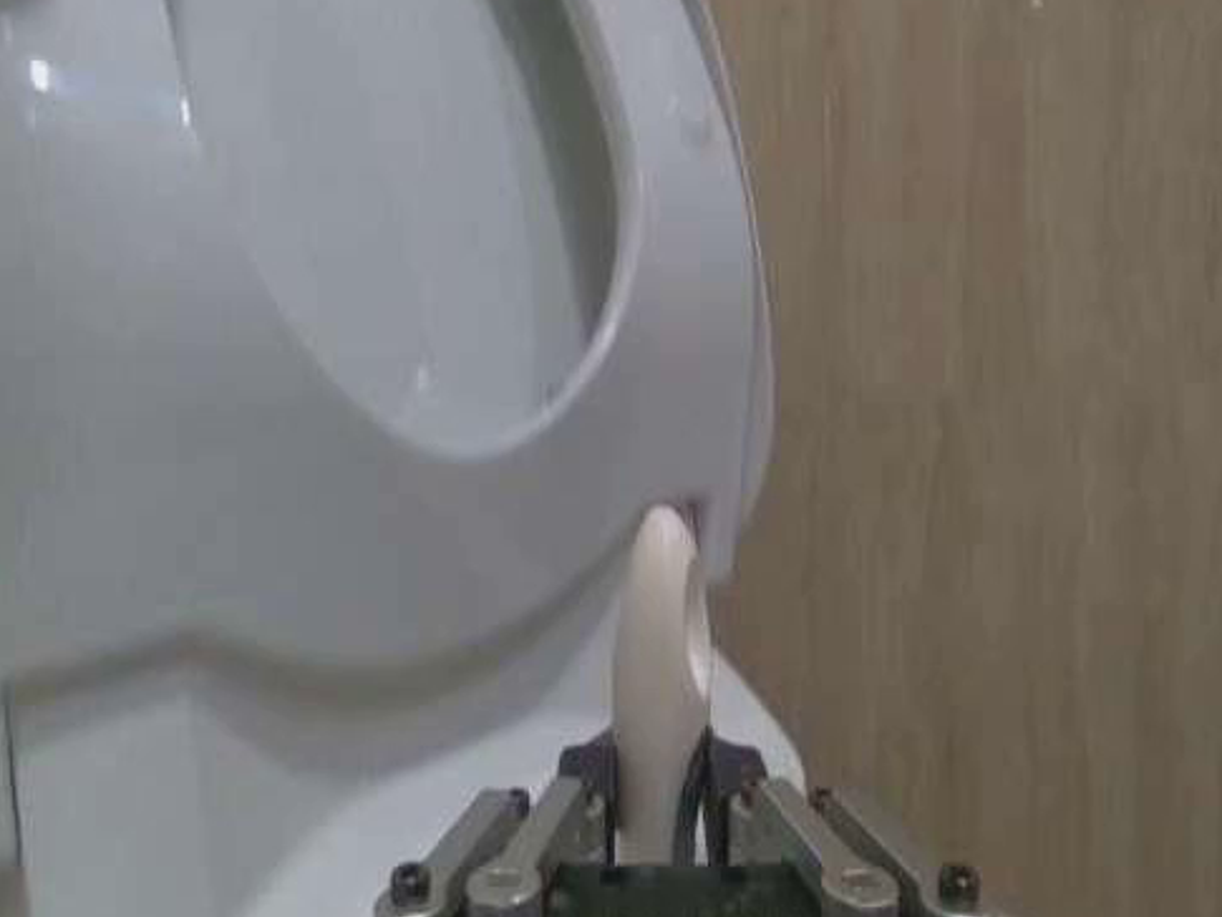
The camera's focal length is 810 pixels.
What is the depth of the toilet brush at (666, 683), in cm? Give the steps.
Real span ≈ 2.4 cm
Edge pixels: (613, 683), (711, 683)
Span in pixels = 711 - 613 = 98 px
Depth = focal length · real span / span in pixels = 810 · 2.4 / 98 = 19.8 cm
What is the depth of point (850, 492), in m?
0.735
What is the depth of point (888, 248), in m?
0.689
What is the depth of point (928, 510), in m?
0.683
